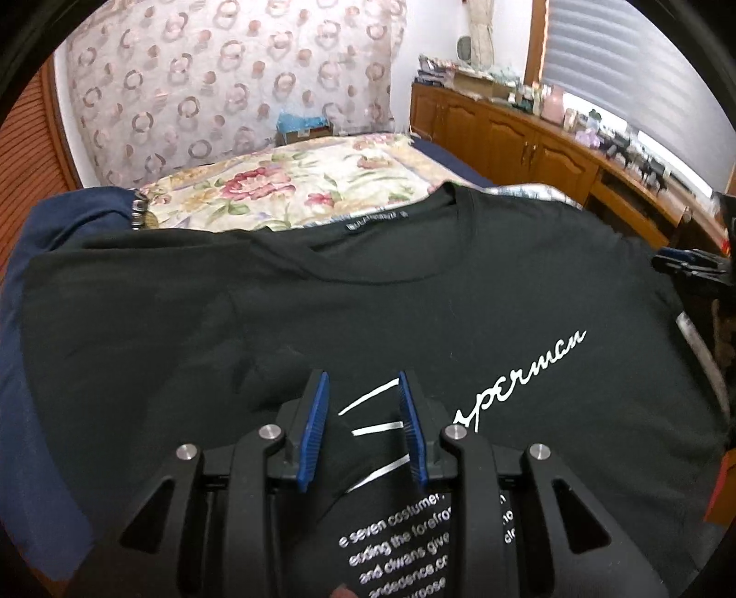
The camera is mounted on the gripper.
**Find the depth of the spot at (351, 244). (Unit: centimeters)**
22.6 cm, roughly.

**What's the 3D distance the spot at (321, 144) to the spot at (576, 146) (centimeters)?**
About 120.6 cm.

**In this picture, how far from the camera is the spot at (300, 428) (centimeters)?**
7.9 cm.

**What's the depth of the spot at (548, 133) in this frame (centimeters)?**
Approximately 96.6 cm.

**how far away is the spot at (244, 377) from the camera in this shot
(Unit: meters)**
Depth: 0.137 m.

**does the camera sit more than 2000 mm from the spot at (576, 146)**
no

